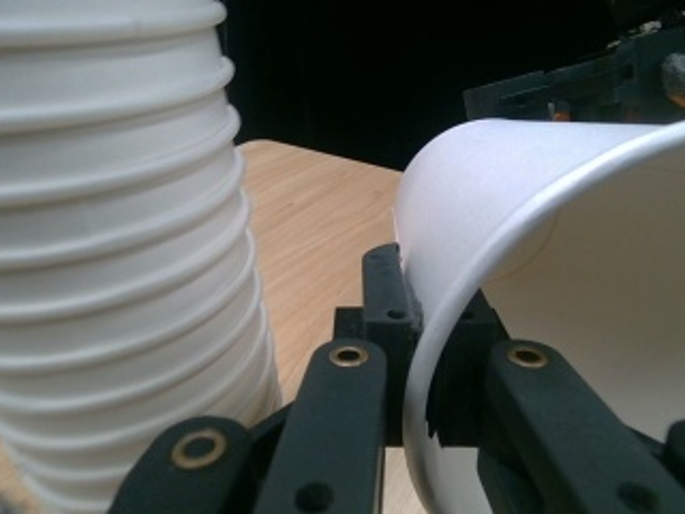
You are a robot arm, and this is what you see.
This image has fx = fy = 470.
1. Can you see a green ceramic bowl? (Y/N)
N.
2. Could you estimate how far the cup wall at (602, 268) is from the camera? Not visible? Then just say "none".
16.4 cm.
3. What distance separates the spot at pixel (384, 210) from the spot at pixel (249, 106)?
113.4 cm.
